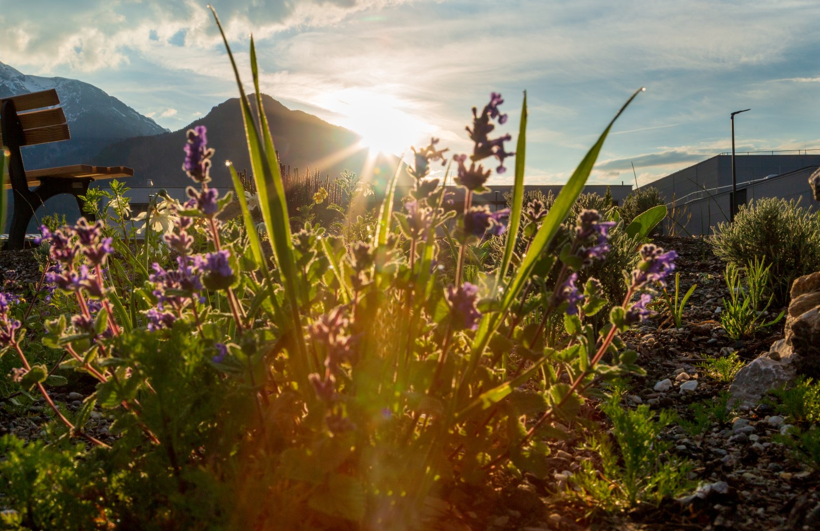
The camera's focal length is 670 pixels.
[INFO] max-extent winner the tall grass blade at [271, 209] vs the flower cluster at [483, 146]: tall grass blade
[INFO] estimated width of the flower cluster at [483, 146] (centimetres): 3.6
